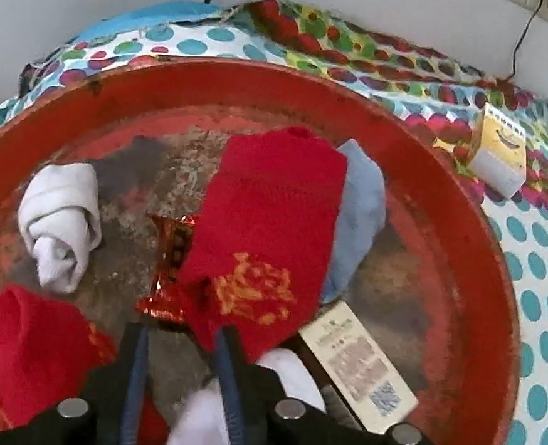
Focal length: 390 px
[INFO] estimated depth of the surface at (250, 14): 0.329 m
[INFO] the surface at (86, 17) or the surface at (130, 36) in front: The surface at (130, 36)
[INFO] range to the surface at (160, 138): 0.251 m
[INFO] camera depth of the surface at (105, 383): 0.080 m
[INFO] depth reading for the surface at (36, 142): 0.208 m
